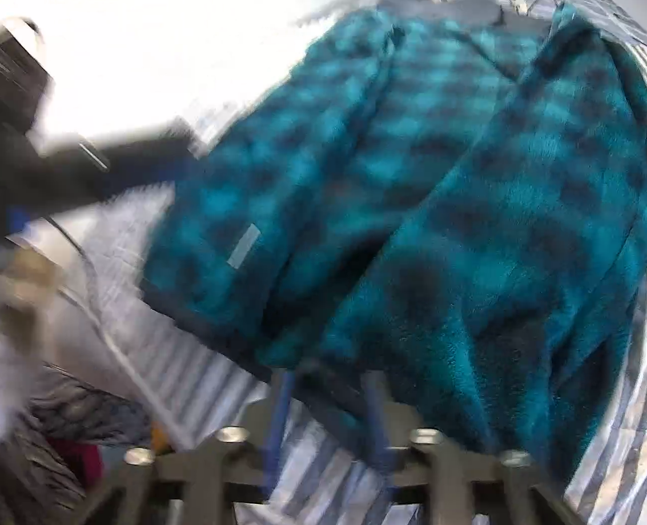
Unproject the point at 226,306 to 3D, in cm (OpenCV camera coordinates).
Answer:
(-6.3, 2.8, 19.4)

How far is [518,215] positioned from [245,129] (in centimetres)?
27.0

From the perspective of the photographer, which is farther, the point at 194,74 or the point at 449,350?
the point at 194,74

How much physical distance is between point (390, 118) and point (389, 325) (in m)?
0.183

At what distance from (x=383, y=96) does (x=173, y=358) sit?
0.297 meters

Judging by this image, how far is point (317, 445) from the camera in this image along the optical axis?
14.9cm

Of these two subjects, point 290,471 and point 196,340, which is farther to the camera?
point 196,340

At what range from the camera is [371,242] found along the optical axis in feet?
0.586

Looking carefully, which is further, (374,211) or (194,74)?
(194,74)

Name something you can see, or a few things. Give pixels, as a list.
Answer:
- bed (645, 424)

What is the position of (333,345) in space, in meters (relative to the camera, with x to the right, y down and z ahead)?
(0.005, 0.040, 0.147)

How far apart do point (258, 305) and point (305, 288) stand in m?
0.033

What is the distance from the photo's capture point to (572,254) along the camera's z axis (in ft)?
0.378

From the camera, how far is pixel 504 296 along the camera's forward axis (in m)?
0.124

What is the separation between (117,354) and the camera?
25.9 cm

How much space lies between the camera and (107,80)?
0.409m

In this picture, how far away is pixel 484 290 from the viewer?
0.128 m

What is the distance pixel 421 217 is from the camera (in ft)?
0.543
